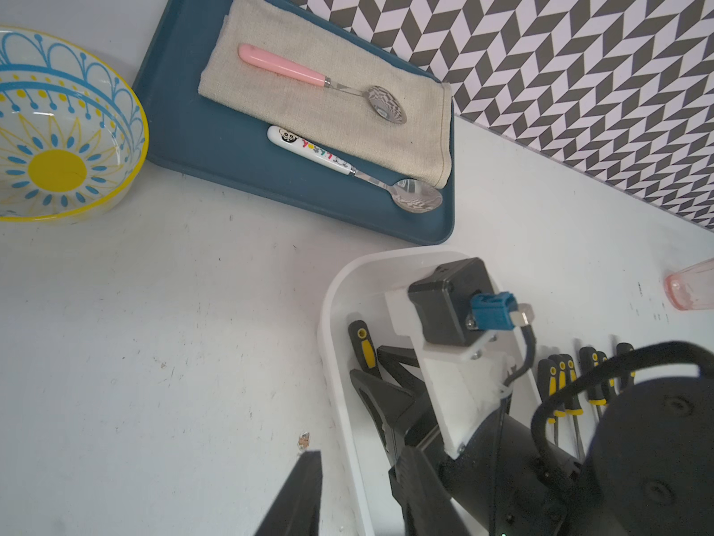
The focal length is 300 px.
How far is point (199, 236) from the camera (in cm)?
25.9
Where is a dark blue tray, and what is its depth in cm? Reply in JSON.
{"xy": [195, 125], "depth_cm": 28.2}
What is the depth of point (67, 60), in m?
0.22
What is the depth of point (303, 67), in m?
0.32
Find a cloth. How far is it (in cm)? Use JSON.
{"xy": [335, 118], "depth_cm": 32.5}
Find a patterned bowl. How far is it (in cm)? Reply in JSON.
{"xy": [22, 129], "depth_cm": 22.5}
